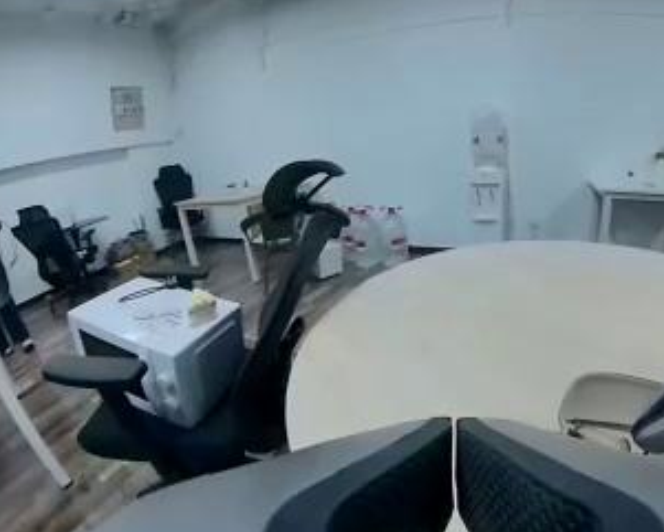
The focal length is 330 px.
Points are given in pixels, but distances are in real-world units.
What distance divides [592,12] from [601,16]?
0.08 m

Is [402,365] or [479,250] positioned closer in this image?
[402,365]

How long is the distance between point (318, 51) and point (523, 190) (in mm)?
2376

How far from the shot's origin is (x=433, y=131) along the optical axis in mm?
2663

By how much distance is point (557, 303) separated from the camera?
544mm

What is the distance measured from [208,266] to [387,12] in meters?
3.06

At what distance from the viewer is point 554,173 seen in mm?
2207

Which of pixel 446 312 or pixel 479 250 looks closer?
pixel 446 312

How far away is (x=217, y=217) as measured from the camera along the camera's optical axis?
458.3cm

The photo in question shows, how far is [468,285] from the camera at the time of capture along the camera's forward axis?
676 mm

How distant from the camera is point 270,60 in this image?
131.79 inches

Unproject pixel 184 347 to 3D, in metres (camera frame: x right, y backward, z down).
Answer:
(-0.360, -0.816, 0.192)

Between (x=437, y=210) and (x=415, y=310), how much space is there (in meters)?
2.46

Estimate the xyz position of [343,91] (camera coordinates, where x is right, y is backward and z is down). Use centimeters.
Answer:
(3.4, -301.1, -165.0)

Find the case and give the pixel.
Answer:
(616,407)

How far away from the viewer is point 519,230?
252.1cm

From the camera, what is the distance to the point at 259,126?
369.2 cm

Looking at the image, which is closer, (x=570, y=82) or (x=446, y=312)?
(x=446, y=312)
